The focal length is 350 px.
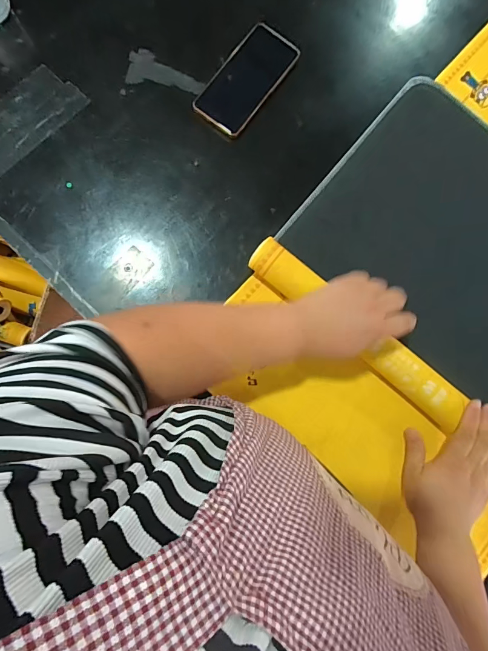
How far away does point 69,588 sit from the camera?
0.116 m

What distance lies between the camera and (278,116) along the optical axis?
1.651 ft

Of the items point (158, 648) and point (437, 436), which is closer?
point (158, 648)

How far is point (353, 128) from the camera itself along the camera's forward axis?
51.2cm

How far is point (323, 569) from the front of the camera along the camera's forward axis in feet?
0.626

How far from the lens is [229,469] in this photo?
0.201 m

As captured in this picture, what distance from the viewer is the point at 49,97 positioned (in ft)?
1.601

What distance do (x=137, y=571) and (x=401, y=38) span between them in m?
0.737

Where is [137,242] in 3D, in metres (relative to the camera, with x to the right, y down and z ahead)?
(-0.147, -0.114, 0.483)

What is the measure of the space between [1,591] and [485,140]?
72.1cm

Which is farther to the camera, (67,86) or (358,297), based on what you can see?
(67,86)

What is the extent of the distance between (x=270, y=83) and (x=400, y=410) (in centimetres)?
49.9

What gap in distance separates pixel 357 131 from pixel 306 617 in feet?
1.839

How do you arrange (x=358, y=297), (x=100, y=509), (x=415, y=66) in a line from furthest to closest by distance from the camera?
(x=415, y=66)
(x=358, y=297)
(x=100, y=509)

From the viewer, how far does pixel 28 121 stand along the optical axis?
484 mm

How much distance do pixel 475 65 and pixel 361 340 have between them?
51.4 cm

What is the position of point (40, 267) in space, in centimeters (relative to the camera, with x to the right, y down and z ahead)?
(-27.0, -7.7, 46.7)

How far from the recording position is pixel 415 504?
0.429 metres

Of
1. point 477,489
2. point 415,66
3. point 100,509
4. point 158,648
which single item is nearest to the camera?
point 158,648

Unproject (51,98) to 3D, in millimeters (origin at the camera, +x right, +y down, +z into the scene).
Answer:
(-268, -315, 488)

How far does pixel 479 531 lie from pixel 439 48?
71.7cm

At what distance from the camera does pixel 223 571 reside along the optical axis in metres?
0.153
